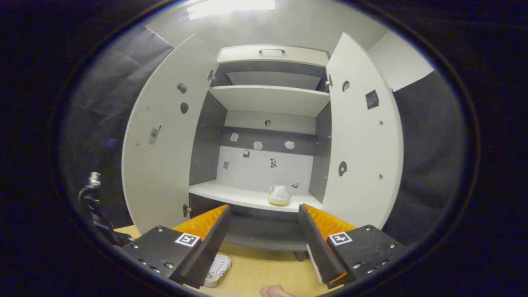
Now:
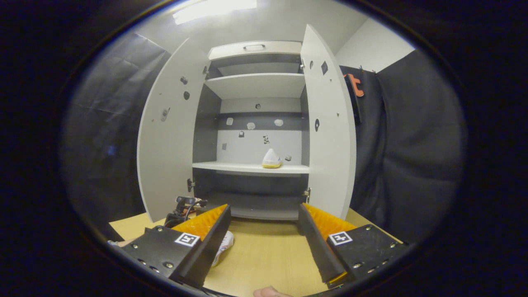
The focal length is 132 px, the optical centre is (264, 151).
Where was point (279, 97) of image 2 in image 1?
[293, 114]
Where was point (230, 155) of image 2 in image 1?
[232, 176]
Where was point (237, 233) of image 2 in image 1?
[235, 260]
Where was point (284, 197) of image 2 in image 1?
[285, 225]
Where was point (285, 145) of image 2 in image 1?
[293, 171]
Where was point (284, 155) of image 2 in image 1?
[292, 182]
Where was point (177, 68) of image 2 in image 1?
[174, 72]
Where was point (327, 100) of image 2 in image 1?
[366, 146]
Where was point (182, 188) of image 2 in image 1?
[176, 213]
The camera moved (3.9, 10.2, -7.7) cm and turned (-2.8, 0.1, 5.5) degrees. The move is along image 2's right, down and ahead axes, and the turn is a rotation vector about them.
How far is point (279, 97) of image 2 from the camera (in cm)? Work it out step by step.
In image 1: (293, 114)
Lens distortion: too large to triangulate
Depth ≈ 74.5 cm
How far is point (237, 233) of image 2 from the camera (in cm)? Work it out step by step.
In image 1: (235, 260)
Lens distortion: too large to triangulate
Depth ≈ 46.0 cm
